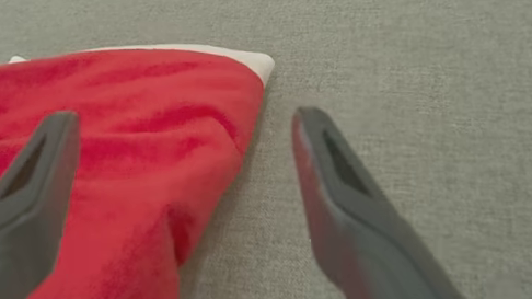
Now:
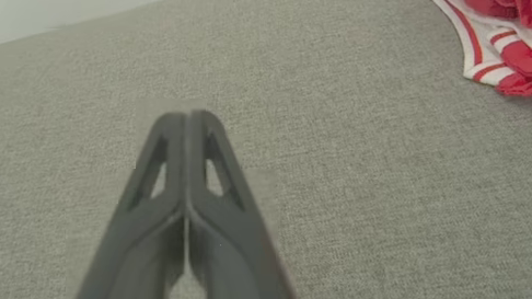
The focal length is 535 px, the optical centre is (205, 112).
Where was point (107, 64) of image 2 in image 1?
[359, 13]
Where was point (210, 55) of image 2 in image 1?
[530, 33]
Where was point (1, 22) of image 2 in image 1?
out of view
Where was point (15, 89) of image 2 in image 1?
[229, 24]
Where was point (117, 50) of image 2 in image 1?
out of view
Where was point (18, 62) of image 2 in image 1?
out of view
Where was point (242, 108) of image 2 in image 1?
out of view
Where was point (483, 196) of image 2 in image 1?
out of view
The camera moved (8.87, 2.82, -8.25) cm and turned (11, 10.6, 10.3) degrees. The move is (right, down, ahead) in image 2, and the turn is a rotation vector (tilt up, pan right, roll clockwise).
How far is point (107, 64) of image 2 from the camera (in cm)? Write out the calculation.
Same point in image 1: (359, 13)
Lens distortion: small
Corrected for the turn = (359, 13) rotated by (-11, -10.6, -10.3) degrees = (244, 102)
Disparity in x = 244 - 107 = 137 px
Pixels from centre = 244 - 205 = 39 px
Depth = (focal length * move right - pixels from centre * move ahead) / disparity = (535 * 8.87 - 39 * (-8.25)) / 137 = (4745.45 - (-321.75)) / 137 = 5067.2 / 137 = 37.0 cm
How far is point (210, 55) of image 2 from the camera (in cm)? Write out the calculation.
Same point in image 1: (530, 33)
Lens distortion: small
Corrected for the turn = (530, 33) rotated by (-11, -10.6, -10.3) degrees = (395, 96)
Disparity in x = 395 - 210 = 185 px
Pixels from centre = 395 - 205 = 190 px
Depth = (focal length * move right - pixels from centre * move ahead) / disparity = (535 * 8.87 - 190 * (-8.25)) / 185 = (4745.45 - (-1567.5)) / 185 = 6312.95 / 185 = 34.1 cm
